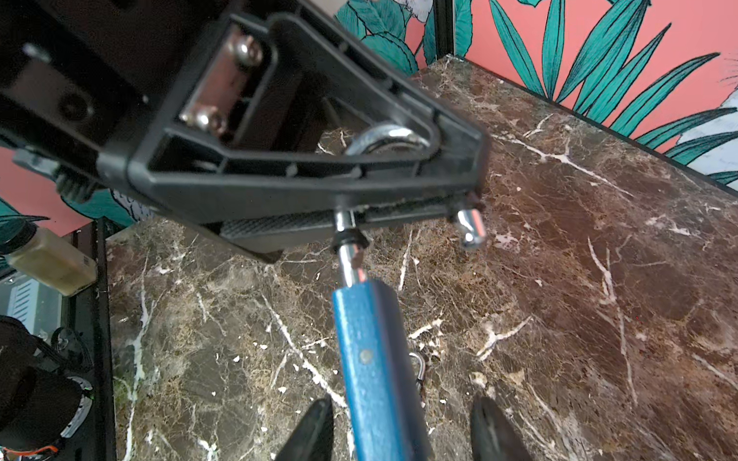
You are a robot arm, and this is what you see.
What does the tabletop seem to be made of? Marble or marble-look stone
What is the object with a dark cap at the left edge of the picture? It is a small bottle with pale yellowish contents.
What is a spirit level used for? It is used to check whether a surface is perfectly horizontal or vertical.
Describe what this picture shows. A black gripper holds an open blue padlock by its shackle above a brown, white-veined surface, with a pink wall painted with green leaves behind it.
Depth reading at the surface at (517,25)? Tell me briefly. Somewhere near 551 mm.
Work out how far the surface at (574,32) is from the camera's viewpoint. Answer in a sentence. It's roughly 470 mm from the lens.
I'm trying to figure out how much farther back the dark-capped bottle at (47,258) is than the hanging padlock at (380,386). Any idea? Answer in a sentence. My estimate is 393 mm.
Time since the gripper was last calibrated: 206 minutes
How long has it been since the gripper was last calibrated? 206 minutes
